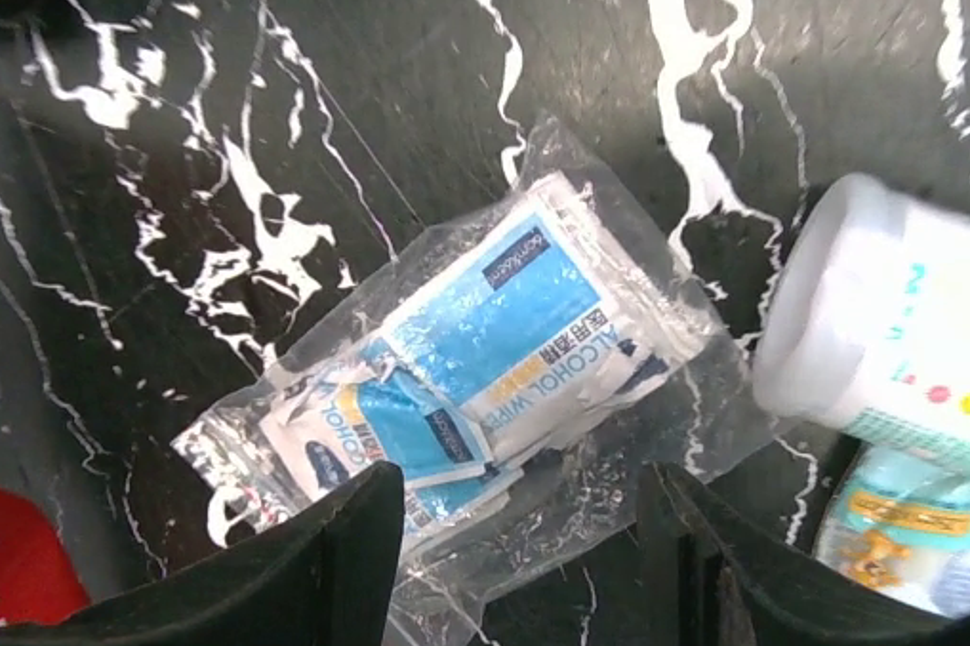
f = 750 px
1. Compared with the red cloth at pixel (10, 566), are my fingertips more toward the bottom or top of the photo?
top
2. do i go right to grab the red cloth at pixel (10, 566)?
no
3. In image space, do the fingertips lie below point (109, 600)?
no
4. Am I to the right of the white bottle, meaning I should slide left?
no
